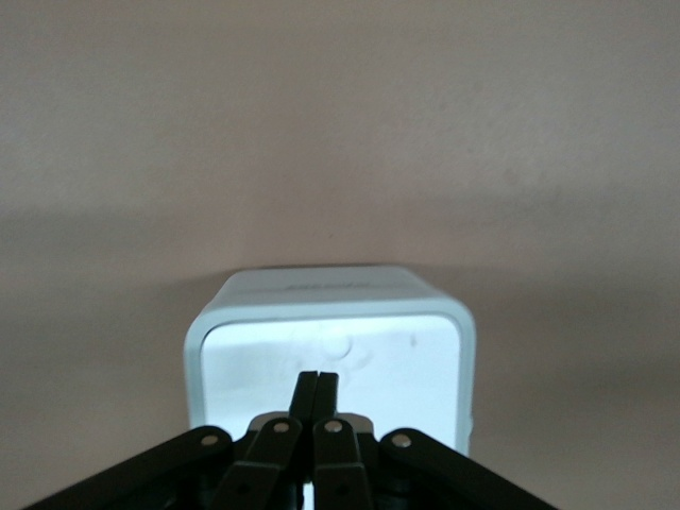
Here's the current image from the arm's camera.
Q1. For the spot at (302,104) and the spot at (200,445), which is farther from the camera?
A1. The spot at (302,104)

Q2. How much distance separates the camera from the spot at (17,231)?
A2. 0.290 meters

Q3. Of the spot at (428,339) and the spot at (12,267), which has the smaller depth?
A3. The spot at (428,339)

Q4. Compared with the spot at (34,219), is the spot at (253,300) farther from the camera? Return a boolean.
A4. False

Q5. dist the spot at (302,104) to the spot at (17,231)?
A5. 0.221 meters

